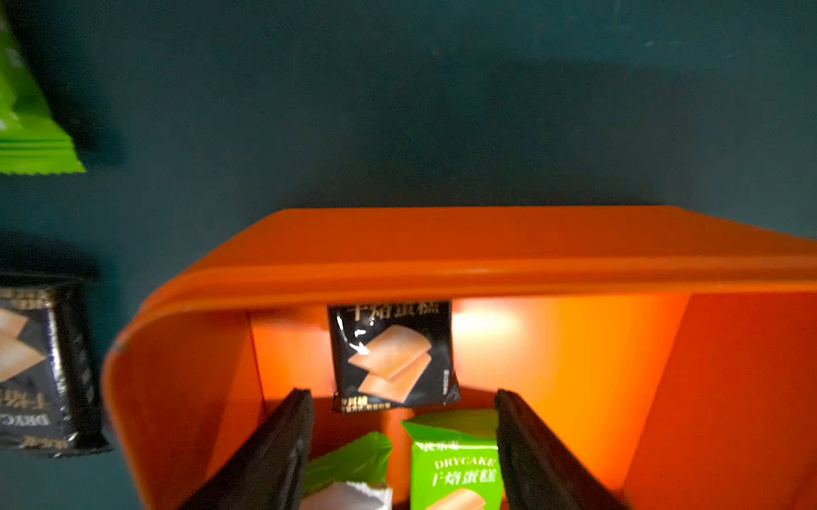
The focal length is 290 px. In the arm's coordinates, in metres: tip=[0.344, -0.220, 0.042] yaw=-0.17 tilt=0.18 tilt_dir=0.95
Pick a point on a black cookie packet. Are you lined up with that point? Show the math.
Black cookie packet: pixel (393, 357)
Spot straight below the gripper: (404, 392)
Gap right in the image ≈ -0.004 m
Gap up in the image ≈ 0.013 m
Image right, in the arm's axes = (cos(yaw), sin(yaw)) = (cos(-0.17), sin(-0.17)) = (0.986, -0.169)
Image up, in the arm's axes = (-sin(yaw), cos(yaw)) = (0.169, 0.986)
Move = gap right · image right + gap up · image up = -0.004 · (0.986, -0.169) + 0.013 · (0.169, 0.986) = (-0.002, 0.013) m
New position = tip + move = (0.344, -0.220) + (-0.002, 0.013) = (0.342, -0.207) m
Distance to move = √((-0.002)² + 0.013²) = 0.013 m
Lined up (within 0.02 m)? 0.013 < 0.02, so yes
